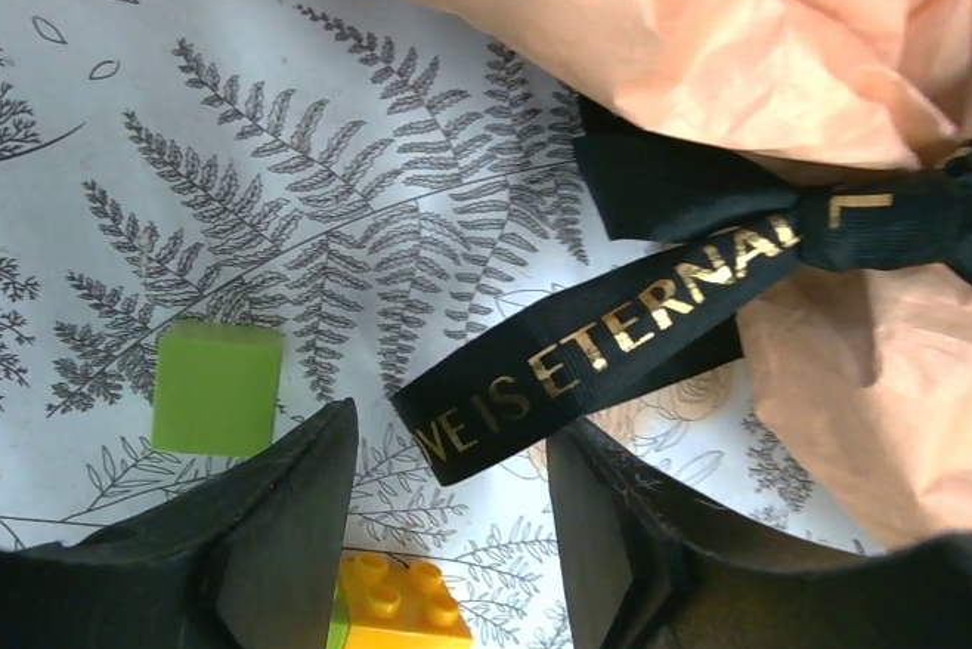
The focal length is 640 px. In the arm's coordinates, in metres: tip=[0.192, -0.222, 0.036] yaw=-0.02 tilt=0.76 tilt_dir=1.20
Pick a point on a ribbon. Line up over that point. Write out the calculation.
Ribbon: at (625, 334)
Spot straight below the gripper: (451, 425)
Offset right in the picture ≈ 0.027 m
Offset up in the picture ≈ 0.025 m
Picture right, in the arm's axes = (cos(yaw), sin(yaw)) = (cos(-0.02), sin(-0.02)) = (1.000, -0.020)
Picture up, in the arm's axes = (-sin(yaw), cos(yaw)) = (0.020, 1.000)
Move = offset right * picture right + offset up * picture up = 0.027 * (1.000, -0.020) + 0.025 * (0.020, 1.000) = (0.028, 0.024) m
Goal = tip + move = (0.192, -0.222) + (0.028, 0.024) = (0.220, -0.198) m
Length of the move = sqrt(0.028^2 + 0.024^2) = 0.037 m
Lined up before moving (within 0.02 m)? 0.037 >= 0.02, so no
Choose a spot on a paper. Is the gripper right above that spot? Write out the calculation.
Paper: at (138, 154)
Spot straight below the gripper: (451, 425)
Offset right in the picture ≈ -0.066 m
Offset up in the picture ≈ 0.062 m
Picture right, in the arm's axes = (cos(yaw), sin(yaw)) = (cos(-0.02), sin(-0.02)) = (1.000, -0.020)
Picture up, in the arm's axes = (-sin(yaw), cos(yaw)) = (0.020, 1.000)
Move = offset right * picture right + offset up * picture up = -0.066 * (1.000, -0.020) + 0.062 * (0.020, 1.000) = (-0.065, 0.063) m
Goal = tip + move = (0.192, -0.222) + (-0.065, 0.063) = (0.127, -0.159) m
Length of the move = sqrt((-0.065)^2 + 0.063^2) = 0.091 m
Lined up (within 0.02 m)? 0.091 >= 0.02, so no
